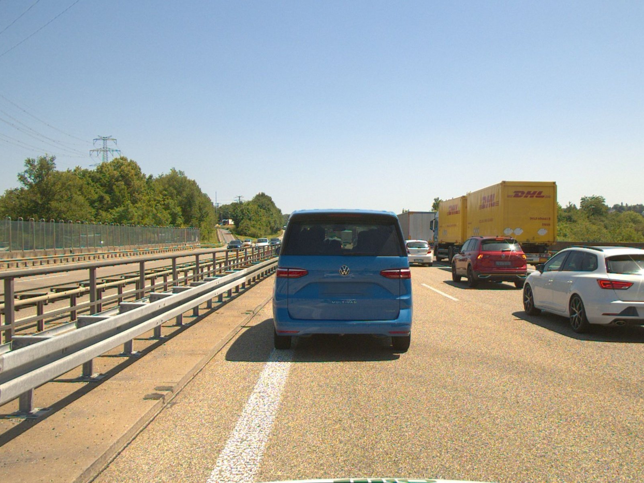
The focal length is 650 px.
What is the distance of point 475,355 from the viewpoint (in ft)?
28.0

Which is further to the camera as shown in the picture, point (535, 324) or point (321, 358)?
point (535, 324)

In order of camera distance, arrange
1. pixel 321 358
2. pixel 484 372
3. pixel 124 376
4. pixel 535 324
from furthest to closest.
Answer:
pixel 535 324
pixel 321 358
pixel 484 372
pixel 124 376

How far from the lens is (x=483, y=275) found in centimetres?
2056

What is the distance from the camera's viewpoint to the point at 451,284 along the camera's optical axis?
2210 cm

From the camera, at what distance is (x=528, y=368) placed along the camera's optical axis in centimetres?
768

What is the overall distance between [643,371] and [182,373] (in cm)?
531

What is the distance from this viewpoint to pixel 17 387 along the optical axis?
4.31 meters

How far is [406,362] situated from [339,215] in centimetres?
198

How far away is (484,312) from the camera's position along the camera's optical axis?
13.8 m

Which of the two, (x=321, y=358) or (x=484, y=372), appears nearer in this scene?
(x=484, y=372)

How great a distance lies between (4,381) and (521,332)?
27.4ft

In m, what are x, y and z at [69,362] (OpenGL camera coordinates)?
(-1.97, -0.90, -5.17)

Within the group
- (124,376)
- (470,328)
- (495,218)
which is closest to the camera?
(124,376)

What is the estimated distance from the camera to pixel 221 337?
953 cm

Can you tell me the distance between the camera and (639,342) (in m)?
9.75

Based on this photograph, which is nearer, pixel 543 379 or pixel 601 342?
pixel 543 379

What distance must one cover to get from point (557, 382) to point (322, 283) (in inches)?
121

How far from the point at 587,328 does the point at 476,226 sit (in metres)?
23.7

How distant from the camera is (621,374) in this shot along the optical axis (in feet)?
24.1

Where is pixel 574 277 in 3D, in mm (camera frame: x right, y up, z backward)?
(4448, -601, -11262)

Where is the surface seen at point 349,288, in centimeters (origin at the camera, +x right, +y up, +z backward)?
(36, -58, -844)

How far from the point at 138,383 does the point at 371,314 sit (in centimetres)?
307
